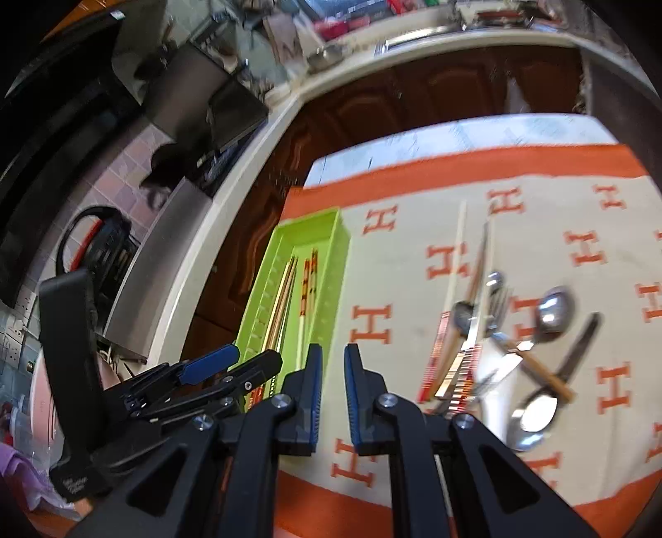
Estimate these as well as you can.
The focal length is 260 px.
which is nearer, the point at (x=432, y=317) or the point at (x=479, y=140)
[A] the point at (x=432, y=317)
[B] the point at (x=479, y=140)
[A]
Tell me how far into the scene the point at (x=178, y=243) sits, measured from the camera.
[A] 192 mm
[B] 418 mm
[C] 40 mm
[D] 88 mm
[B]
Checking: how far is the point at (x=147, y=326) from my camera right now?
[A] 347 mm
[B] 116 mm
[C] 201 mm
[D] 67 mm
[A]
Which of the point at (x=468, y=315) and the point at (x=235, y=323) is the camera farther from?
[A] the point at (x=468, y=315)
[B] the point at (x=235, y=323)
[B]
Find the distance between the point at (x=355, y=227) and the camera.
[A] 198 mm
[B] 357 mm
[C] 61 mm
[D] 109 mm
[B]
How far would I have to move to get from the point at (x=355, y=227) to the point at (x=432, y=317) in a straight line?
[A] 267 mm
[B] 179 mm
[B]
